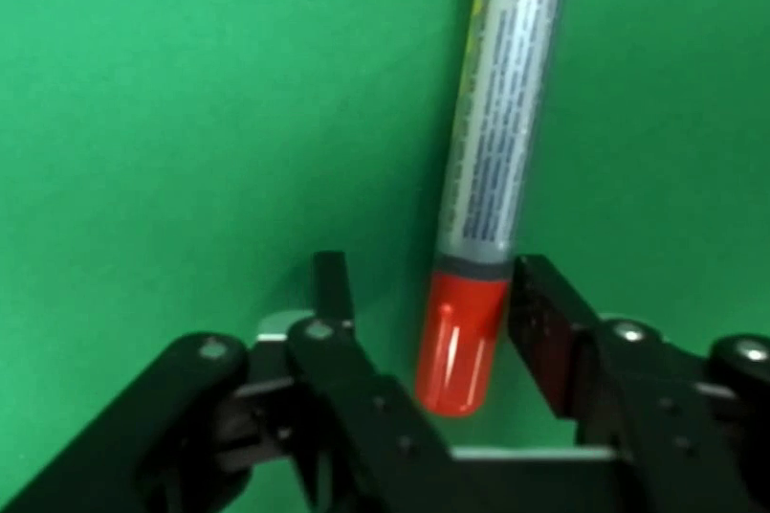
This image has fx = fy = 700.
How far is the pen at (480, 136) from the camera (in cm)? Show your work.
True span: about 1.7 cm
Endpoints: (452, 131), (529, 145)
Span in the image = sqrt((529 - 452)^2 + (145 - 131)^2) = 78 px
Distance = focal length * true span / span in the image = 700 * 1.7 / 78 = 15.3 cm
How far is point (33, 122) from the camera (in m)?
0.164
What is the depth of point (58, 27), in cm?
15.9
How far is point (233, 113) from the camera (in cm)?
16.4
